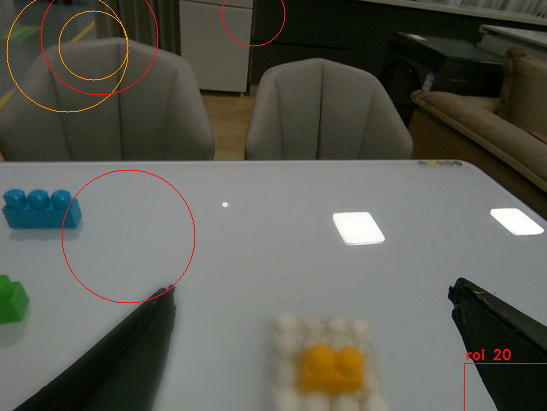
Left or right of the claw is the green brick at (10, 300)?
left
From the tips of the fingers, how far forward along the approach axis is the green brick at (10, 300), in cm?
20.7
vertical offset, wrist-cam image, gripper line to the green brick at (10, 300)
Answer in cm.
21.2 down
